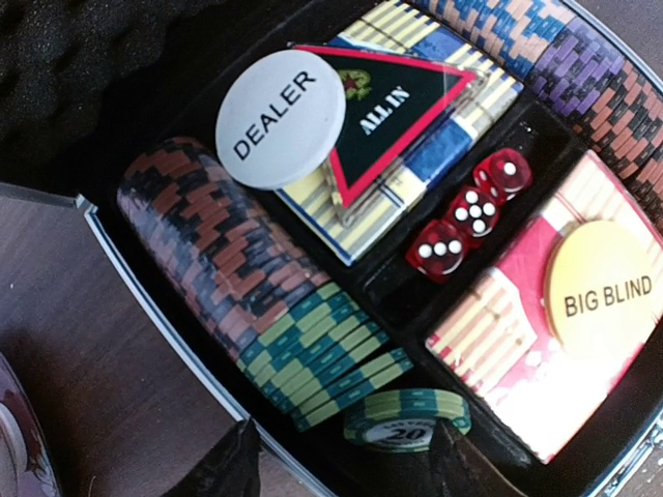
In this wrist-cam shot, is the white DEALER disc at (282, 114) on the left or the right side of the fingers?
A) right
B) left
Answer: B) left
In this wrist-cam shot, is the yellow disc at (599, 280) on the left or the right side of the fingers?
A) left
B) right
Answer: B) right
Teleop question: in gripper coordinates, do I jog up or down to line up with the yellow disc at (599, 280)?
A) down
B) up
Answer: B) up
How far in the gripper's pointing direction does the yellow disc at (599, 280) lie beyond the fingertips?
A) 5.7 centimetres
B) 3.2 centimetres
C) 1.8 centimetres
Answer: C) 1.8 centimetres
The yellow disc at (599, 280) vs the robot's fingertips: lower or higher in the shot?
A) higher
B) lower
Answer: A) higher
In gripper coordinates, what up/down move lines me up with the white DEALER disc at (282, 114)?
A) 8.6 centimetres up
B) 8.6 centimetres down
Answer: A) 8.6 centimetres up
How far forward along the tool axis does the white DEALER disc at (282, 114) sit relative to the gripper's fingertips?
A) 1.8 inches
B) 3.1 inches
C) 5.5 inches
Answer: A) 1.8 inches
